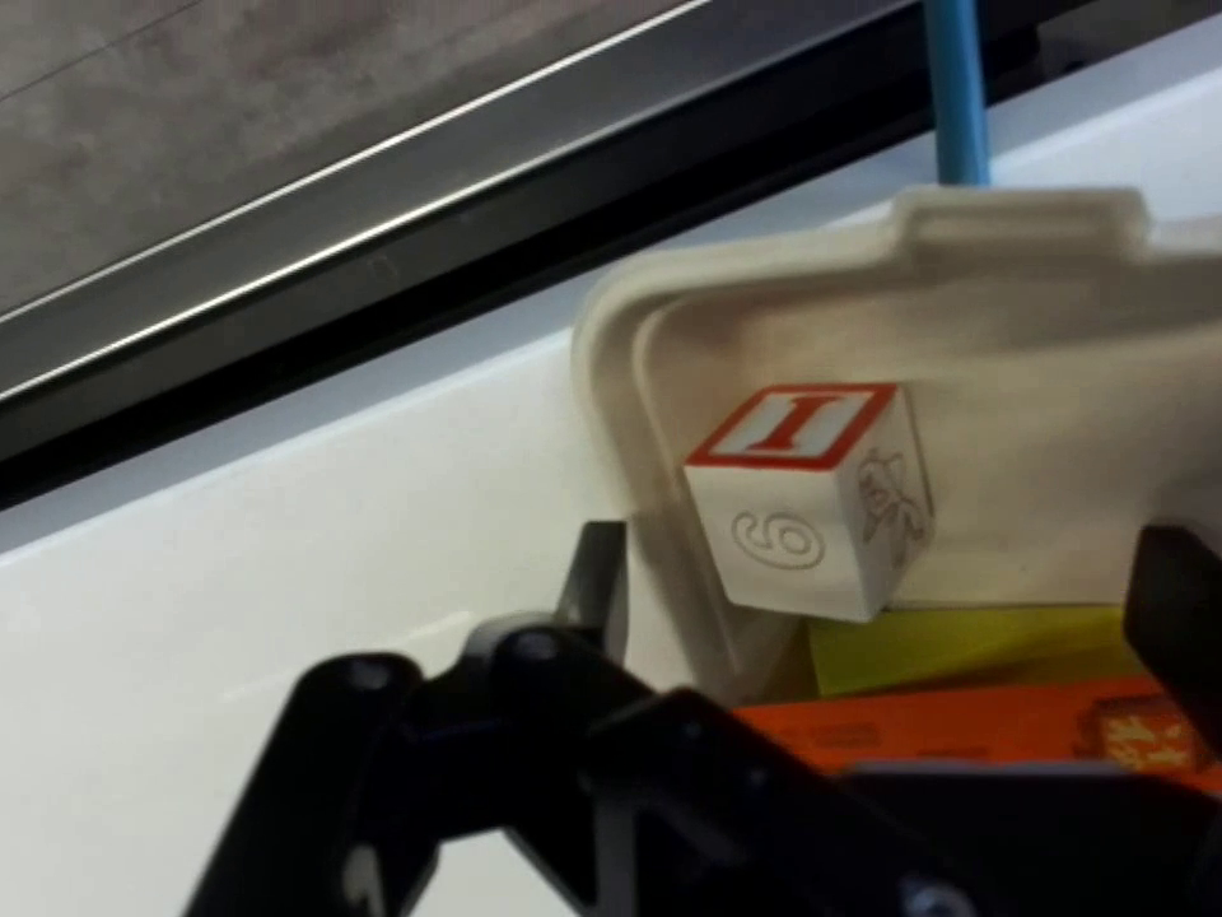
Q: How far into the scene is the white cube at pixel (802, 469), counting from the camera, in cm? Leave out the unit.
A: 13.9
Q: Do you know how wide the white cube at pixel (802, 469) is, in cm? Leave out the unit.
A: 3.9
